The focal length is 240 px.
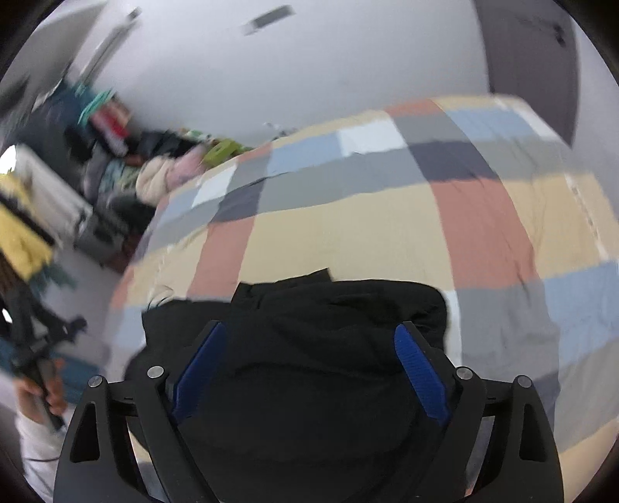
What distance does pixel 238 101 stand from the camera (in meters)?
1.451

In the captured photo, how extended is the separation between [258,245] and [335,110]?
4.697 ft

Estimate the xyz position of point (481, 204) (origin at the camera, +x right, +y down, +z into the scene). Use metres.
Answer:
(0.340, -0.108, 0.365)

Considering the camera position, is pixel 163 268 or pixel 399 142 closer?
pixel 399 142

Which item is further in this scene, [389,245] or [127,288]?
[127,288]

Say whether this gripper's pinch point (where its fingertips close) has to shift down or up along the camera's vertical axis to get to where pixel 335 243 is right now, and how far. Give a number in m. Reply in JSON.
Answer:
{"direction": "up", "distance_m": 0.068}

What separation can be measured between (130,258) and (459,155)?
2.202 meters

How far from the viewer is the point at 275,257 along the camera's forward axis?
52.0cm

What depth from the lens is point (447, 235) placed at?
37.2 centimetres

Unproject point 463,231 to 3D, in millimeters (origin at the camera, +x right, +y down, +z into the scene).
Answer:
(280, -49, 359)

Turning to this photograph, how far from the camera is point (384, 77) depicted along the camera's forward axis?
121.0cm

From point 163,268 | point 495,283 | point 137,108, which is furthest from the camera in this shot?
point 137,108

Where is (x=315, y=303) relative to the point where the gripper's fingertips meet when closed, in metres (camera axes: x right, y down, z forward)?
(0.010, 0.029, 0.219)

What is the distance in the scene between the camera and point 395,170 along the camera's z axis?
508 mm

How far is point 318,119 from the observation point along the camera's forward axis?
1.565 metres

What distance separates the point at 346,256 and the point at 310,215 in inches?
6.08

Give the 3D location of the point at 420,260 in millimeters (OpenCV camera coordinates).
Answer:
(192, 3, 374)

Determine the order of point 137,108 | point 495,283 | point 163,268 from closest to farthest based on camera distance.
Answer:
point 495,283 < point 163,268 < point 137,108

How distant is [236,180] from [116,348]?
786 mm

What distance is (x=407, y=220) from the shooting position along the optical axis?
429mm

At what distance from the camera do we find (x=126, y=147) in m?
1.277

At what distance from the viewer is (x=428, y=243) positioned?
0.384 m

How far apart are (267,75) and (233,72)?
251mm

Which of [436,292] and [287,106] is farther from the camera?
[287,106]

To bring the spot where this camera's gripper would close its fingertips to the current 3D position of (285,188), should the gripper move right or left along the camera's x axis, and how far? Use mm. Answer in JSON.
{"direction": "left", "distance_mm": 63}

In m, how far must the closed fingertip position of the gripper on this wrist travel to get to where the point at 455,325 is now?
0.279

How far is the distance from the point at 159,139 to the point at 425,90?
6.910 feet
